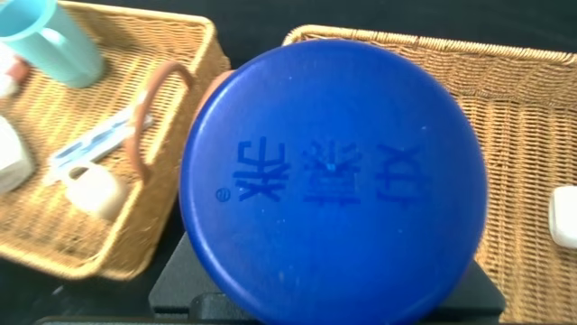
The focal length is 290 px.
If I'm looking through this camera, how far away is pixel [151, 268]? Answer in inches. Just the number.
12.0
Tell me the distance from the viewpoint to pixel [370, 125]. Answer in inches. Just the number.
2.4
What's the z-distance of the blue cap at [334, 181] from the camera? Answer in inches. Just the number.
2.3
